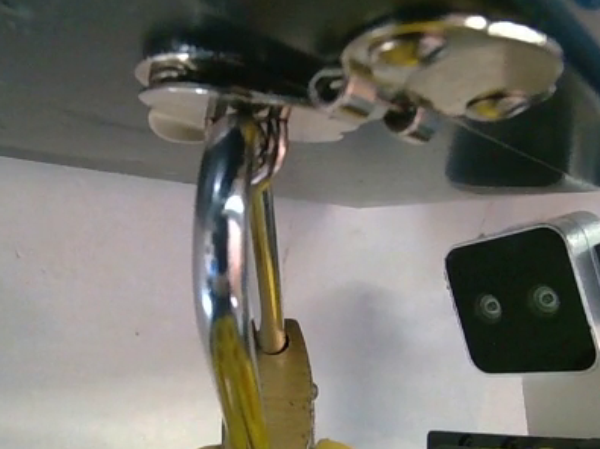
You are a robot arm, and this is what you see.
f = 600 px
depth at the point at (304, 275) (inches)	7
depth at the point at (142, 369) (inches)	5
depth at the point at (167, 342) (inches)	6
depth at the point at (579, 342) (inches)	6
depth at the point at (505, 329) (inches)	7
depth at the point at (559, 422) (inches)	7
